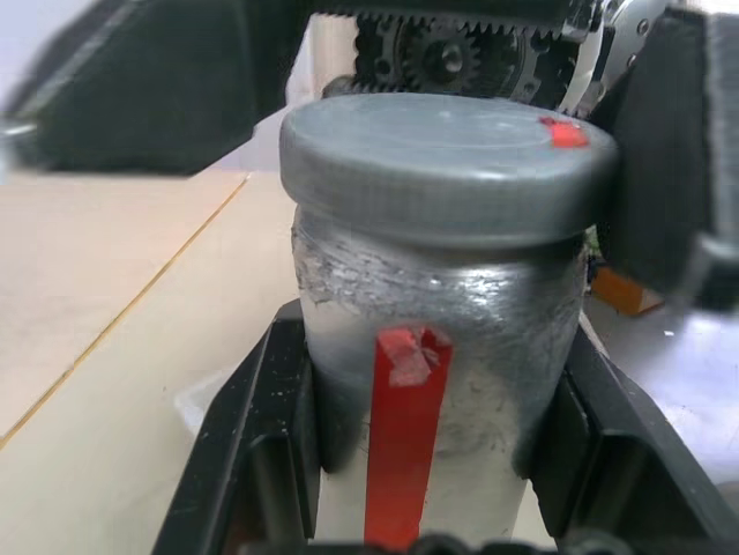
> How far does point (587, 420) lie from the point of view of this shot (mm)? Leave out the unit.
61
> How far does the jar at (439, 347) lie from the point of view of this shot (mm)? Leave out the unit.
57
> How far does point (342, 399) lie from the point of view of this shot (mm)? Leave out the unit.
67
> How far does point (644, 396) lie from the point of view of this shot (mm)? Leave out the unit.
65
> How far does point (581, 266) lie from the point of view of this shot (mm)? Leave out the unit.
61
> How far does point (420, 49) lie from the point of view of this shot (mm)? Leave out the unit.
91
